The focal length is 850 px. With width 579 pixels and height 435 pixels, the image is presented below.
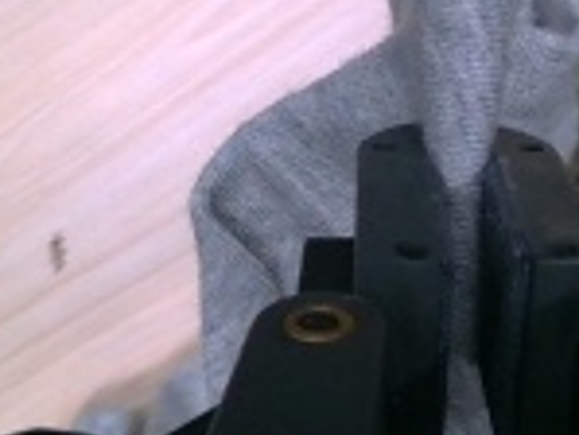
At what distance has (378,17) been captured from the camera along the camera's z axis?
1.082 ft

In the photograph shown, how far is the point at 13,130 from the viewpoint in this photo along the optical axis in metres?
0.361

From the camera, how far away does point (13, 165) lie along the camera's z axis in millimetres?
360

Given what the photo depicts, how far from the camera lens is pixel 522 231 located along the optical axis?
8.8 cm

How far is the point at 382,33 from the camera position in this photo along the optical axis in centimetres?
32.9

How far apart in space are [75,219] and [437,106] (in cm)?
26.4

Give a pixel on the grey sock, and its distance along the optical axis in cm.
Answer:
(452, 99), 11.0 cm

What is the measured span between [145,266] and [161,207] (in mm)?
24

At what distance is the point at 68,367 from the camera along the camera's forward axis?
1.153 feet

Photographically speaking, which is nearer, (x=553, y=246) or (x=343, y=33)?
(x=553, y=246)

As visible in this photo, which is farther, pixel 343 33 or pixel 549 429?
pixel 343 33

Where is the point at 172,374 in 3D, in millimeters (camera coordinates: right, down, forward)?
(-44, 62, 342)

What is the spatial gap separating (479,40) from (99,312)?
268 millimetres

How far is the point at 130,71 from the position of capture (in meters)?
0.351

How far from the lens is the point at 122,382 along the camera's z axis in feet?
1.136

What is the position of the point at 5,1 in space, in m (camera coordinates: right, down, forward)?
(-0.116, -0.090, 0.364)

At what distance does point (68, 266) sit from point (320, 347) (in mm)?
293
